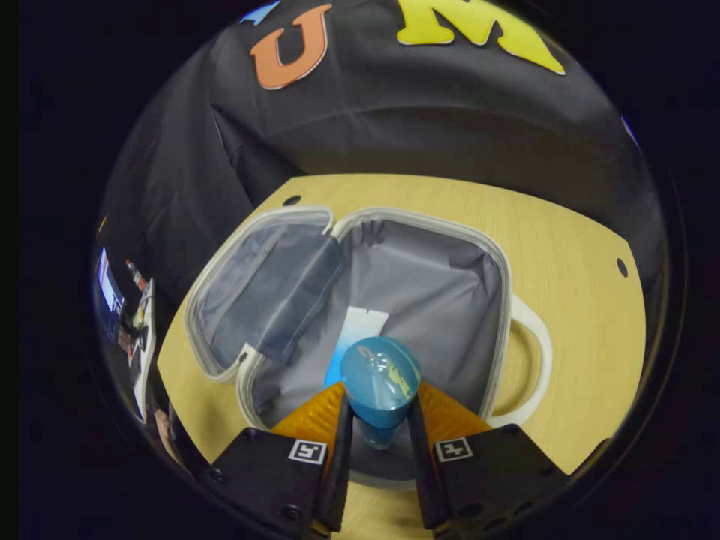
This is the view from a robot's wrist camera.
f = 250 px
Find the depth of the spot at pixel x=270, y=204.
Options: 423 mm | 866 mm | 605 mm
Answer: 605 mm
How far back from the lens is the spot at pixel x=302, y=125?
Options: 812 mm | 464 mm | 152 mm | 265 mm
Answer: 464 mm
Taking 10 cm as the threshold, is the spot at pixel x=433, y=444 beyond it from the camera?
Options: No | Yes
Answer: No
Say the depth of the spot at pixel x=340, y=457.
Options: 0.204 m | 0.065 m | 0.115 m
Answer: 0.065 m
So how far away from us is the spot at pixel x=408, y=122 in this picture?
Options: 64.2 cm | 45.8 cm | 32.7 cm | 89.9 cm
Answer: 45.8 cm
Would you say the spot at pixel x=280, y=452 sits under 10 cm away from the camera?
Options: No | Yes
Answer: Yes
